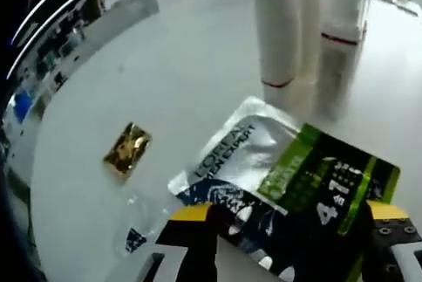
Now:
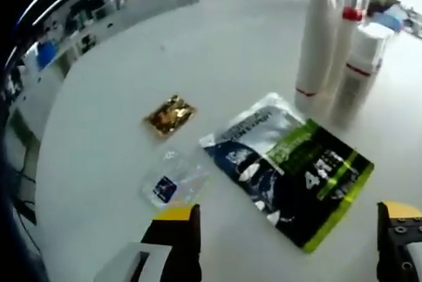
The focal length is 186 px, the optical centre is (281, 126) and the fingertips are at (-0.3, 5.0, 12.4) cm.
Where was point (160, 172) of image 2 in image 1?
[128, 223]
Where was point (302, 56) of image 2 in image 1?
[261, 37]
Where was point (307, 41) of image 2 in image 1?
[262, 17]
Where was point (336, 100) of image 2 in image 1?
[317, 86]
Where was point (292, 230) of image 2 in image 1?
out of view
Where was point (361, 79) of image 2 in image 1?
[347, 52]
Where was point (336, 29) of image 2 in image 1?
out of view
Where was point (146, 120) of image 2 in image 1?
[106, 158]
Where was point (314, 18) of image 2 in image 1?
out of view
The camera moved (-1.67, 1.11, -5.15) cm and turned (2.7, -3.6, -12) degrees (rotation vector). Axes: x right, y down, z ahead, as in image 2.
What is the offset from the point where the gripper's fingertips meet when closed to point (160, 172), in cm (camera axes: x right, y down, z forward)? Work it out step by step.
Match in image 1: (128, 223)
Lens distortion: too large to triangulate
Depth ≈ 16.1 cm
Right of the camera ≈ -12.8 cm
Down from the camera ≈ 4.8 cm
Offset = (right, down, depth) − fingertips = (-12.8, 4.8, 16.1) − (-0.3, 5.0, 12.4) = (-12.5, -0.2, 3.7) cm
Would closing now pinch that exact spot? no
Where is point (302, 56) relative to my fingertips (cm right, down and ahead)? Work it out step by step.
Match in image 1: (261, 37)
Lens distortion: too large to triangulate
Depth ≈ 18.0 cm
Right of the camera ≈ 2.2 cm
Down from the camera ≈ -7.2 cm
Offset = (right, down, depth) − fingertips = (2.2, -7.2, 18.0) − (-0.3, 5.0, 12.4) = (2.5, -12.2, 5.6) cm
Would closing now pinch that exact spot? no
